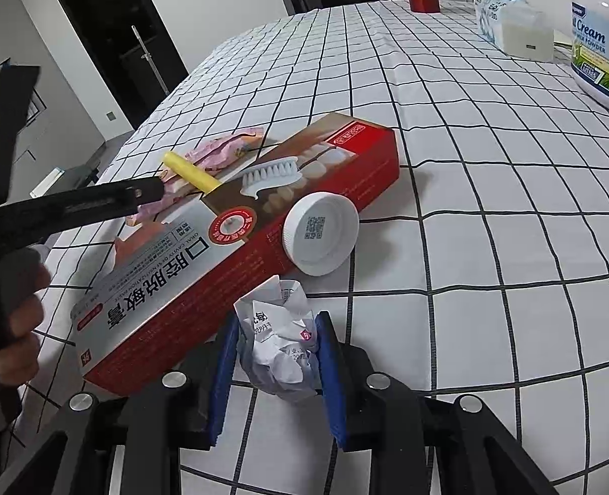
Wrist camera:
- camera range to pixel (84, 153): 2.344 metres
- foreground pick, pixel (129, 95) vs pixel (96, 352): pixel (96, 352)
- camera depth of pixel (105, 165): 2.280 metres
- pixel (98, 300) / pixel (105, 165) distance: 2.818 metres
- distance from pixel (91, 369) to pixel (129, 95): 3.085 metres
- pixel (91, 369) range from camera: 0.108 metres
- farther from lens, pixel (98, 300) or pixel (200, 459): pixel (98, 300)
